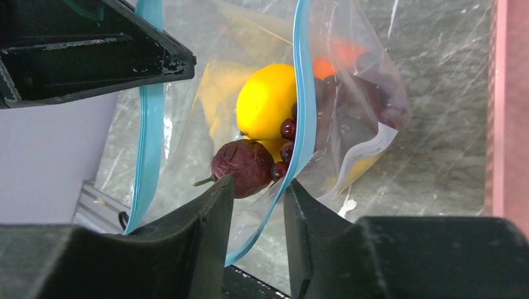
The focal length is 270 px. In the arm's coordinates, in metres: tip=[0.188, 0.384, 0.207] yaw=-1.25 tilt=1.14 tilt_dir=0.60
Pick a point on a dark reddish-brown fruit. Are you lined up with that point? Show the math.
Dark reddish-brown fruit: pixel (243, 167)
Where the gripper would land if lowered straight down: (352, 192)
Gap right in the image ≈ -0.057 m
Gap up in the image ≈ 0.019 m
Image right, in the arm's axes = (cos(yaw), sin(yaw)) = (cos(-1.25), sin(-1.25)) = (0.315, -0.949)
Image up, in the arm's axes = (-sin(yaw), cos(yaw)) = (0.949, 0.315)
Move = gap right × image right + gap up × image up = -0.057 × (0.315, -0.949) + 0.019 × (0.949, 0.315) = (0.000, 0.060) m
Target = tip + move = (0.188, 0.384) + (0.000, 0.060) = (0.188, 0.444) m
Length of the move = √(0.000² + 0.060²) = 0.060 m
Lined up (within 0.02 m)? 0.060 ≥ 0.02, so no
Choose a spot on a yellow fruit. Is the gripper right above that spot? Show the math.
Yellow fruit: pixel (267, 100)
Where the gripper would land if lowered straight down: (352, 192)
Gap right in the image ≈ -0.039 m
Gap up in the image ≈ 0.079 m
Image right, in the arm's axes = (cos(yaw), sin(yaw)) = (cos(-1.25), sin(-1.25)) = (0.315, -0.949)
Image up, in the arm's axes = (-sin(yaw), cos(yaw)) = (0.949, 0.315)
Move = gap right × image right + gap up × image up = -0.039 × (0.315, -0.949) + 0.079 × (0.949, 0.315) = (0.063, 0.062) m
Target = tip + move = (0.188, 0.384) + (0.063, 0.062) = (0.251, 0.446) m
Length of the move = √(0.063² + 0.062²) = 0.088 m
Lined up (within 0.02 m)? 0.088 ≥ 0.02, so no
